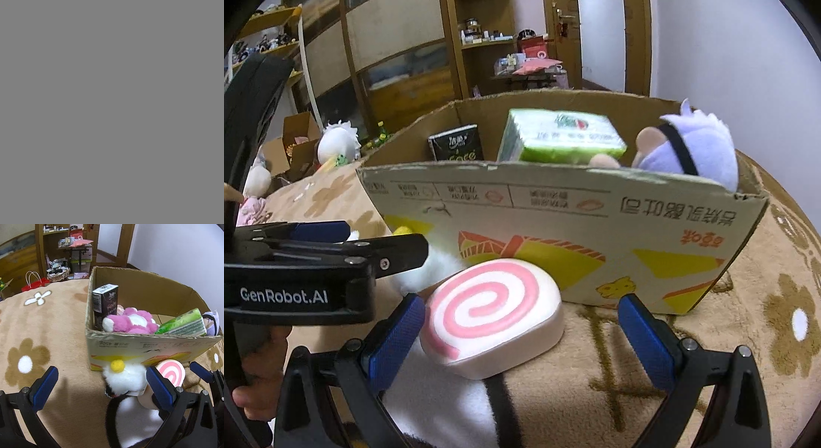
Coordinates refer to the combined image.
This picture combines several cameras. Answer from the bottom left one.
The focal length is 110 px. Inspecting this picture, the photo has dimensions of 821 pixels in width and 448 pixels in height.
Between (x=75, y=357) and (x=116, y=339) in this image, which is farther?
(x=75, y=357)

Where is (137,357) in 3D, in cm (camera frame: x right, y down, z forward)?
(3.0, 2.5, 12.3)

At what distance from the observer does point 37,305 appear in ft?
0.776

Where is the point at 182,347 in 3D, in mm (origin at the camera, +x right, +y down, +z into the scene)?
(90, 14, 113)

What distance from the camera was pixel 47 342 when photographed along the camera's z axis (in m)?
0.179

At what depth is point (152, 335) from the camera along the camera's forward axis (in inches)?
3.26

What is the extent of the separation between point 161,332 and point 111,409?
0.137 meters

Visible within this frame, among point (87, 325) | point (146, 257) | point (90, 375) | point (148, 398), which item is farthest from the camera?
point (146, 257)

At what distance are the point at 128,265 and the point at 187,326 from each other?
229.2cm

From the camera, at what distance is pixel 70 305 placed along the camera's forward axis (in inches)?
9.73

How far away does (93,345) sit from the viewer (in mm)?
91

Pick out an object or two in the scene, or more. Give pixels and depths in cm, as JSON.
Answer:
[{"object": "flowered tan blanket", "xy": [23, 334], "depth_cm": 17.7}, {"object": "cardboard box", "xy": [138, 344], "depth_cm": 9.4}, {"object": "white plush", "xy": [125, 378], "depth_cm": 11.7}]

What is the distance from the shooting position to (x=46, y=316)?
21.7cm

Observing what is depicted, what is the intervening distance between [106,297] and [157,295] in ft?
0.451

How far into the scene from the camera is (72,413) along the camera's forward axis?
12.1 centimetres

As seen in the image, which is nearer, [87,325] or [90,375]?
[87,325]

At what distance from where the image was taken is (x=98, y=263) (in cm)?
162.0

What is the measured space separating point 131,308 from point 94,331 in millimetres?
124
